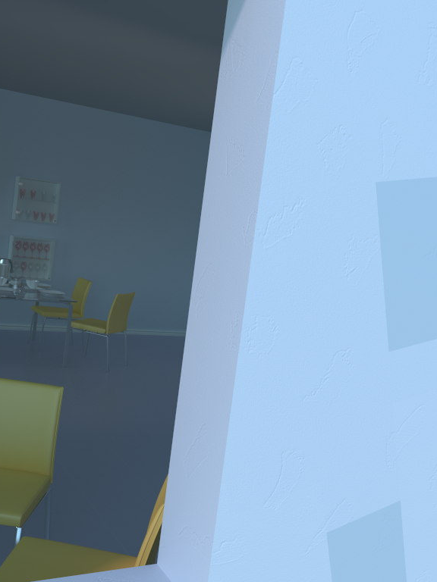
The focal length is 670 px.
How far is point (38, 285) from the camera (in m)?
6.530
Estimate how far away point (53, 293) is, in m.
6.097
